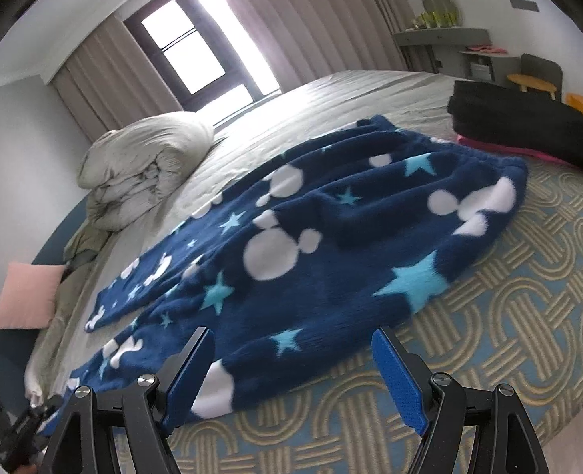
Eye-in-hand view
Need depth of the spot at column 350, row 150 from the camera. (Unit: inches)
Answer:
Around 12.4 inches.
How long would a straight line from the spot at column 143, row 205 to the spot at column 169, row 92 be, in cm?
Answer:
Around 148.7 centimeters.
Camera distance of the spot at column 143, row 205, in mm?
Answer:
Around 844 millimeters.
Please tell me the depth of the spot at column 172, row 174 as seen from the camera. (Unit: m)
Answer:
Around 0.786 meters.
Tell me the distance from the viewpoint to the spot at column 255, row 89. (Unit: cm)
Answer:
Around 195.7 centimeters.
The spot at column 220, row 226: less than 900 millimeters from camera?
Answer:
Yes.
